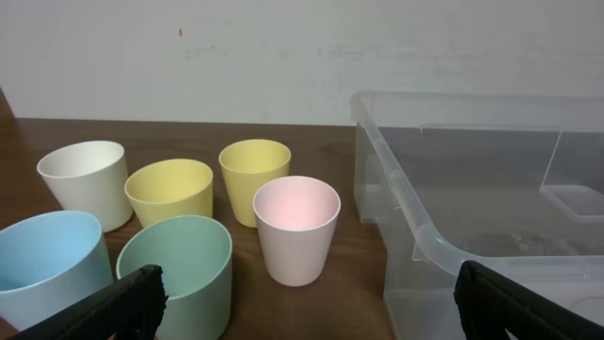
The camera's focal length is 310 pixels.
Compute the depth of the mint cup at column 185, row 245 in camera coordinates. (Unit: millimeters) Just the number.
253

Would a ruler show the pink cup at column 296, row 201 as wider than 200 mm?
No

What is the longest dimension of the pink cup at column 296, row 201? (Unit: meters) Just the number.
0.100

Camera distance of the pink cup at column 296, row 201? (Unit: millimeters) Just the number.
305

